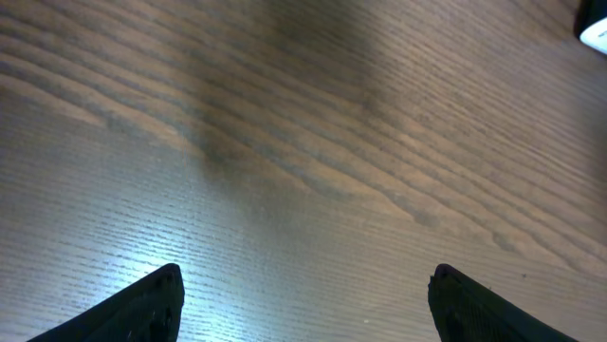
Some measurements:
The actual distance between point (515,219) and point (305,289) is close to 0.196 m.
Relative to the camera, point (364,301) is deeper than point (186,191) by 0.038 m.
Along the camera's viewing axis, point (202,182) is 0.198 m out.
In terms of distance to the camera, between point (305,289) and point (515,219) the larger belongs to point (515,219).
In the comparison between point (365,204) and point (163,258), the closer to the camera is point (163,258).
